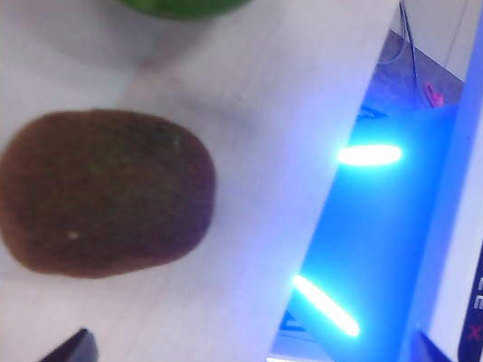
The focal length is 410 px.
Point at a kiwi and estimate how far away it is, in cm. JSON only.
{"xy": [104, 193], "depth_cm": 12.8}
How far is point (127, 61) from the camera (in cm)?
17.3
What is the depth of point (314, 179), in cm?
22.4
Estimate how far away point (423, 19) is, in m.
1.18
